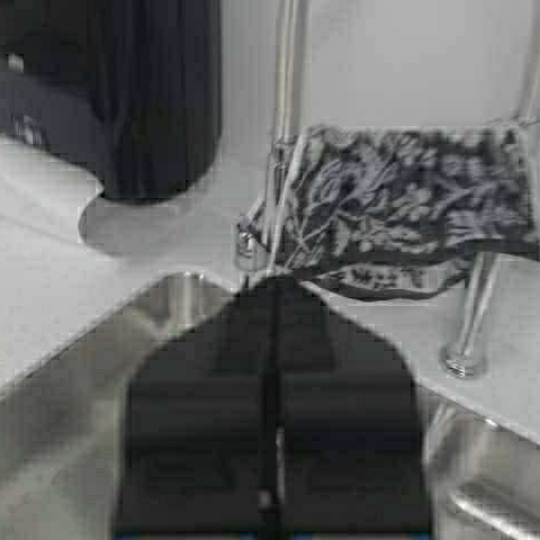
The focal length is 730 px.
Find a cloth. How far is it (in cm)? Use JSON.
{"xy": [386, 216], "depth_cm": 60.9}
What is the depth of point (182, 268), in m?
0.85
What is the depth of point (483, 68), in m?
0.65
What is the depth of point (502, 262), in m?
0.65
